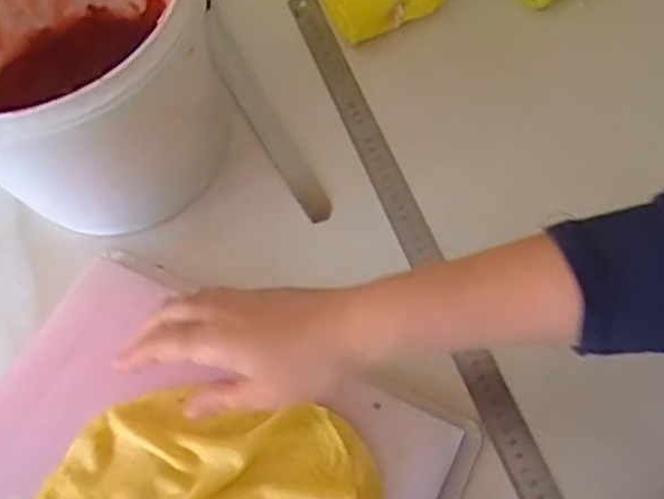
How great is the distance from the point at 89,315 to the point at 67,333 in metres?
0.018

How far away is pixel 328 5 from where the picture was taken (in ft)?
2.155

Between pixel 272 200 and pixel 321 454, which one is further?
pixel 272 200

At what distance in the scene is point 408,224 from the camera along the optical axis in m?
0.585

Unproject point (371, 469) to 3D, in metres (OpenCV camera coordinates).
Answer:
(0.027, 0.142, 0.486)

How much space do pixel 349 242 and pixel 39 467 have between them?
260 mm

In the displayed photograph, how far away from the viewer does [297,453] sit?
491mm

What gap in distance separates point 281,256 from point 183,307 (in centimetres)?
14.8

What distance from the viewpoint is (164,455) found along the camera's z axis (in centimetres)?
50.2

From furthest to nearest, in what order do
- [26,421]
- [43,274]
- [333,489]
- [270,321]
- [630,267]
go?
[43,274] → [26,421] → [333,489] → [270,321] → [630,267]

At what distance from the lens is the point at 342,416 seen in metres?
0.503

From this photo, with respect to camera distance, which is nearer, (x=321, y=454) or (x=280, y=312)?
(x=280, y=312)

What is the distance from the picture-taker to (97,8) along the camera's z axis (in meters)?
0.619

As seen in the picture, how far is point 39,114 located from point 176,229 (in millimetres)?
188

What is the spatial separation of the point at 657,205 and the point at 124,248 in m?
0.407

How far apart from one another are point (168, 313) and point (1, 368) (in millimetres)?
188

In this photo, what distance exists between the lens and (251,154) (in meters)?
0.631

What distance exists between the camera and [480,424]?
1.679 feet

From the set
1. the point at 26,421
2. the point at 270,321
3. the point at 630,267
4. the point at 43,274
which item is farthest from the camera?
the point at 43,274

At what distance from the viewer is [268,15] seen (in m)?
0.690

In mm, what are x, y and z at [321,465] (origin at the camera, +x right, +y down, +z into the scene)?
(-4, 139, 485)

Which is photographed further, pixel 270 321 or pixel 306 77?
pixel 306 77

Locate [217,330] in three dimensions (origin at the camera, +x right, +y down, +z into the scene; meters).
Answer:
(-0.062, 0.044, 0.425)
